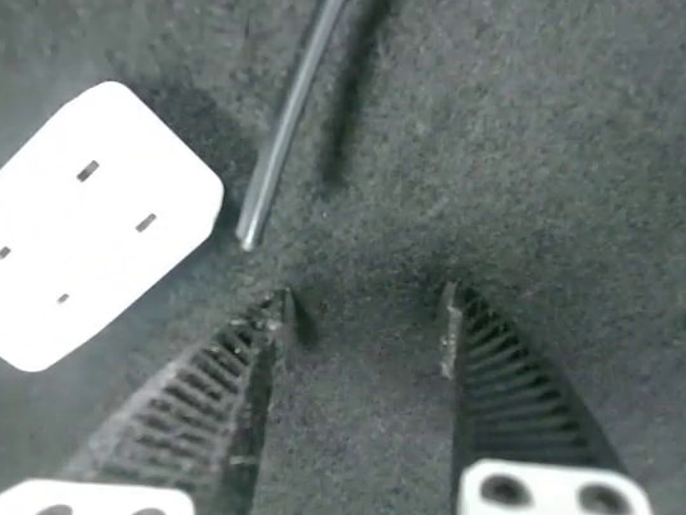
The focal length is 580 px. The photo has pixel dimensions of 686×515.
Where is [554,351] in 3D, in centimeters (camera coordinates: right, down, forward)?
(4.7, 2.1, 13.1)

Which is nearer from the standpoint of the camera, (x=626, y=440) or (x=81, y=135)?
(x=81, y=135)

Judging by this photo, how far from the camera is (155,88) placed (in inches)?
4.49

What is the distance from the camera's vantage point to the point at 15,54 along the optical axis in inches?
4.42

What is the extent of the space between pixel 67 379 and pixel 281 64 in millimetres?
88

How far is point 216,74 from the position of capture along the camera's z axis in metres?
0.113

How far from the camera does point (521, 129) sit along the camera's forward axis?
11.5cm

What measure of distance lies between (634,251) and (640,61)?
0.126ft

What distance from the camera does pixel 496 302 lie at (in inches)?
5.01

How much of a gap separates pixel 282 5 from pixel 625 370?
10.7cm

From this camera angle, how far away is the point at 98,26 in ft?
0.362

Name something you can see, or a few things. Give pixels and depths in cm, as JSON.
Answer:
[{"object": "white socket", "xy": [78, 221], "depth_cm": 11.5}]

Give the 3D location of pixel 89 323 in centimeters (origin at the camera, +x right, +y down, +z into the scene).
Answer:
(-5.3, 1.4, 12.2)

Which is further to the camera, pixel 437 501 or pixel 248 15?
pixel 437 501

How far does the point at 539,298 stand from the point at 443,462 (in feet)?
0.153

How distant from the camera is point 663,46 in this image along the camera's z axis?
0.109m

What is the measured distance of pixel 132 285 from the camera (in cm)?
12.0
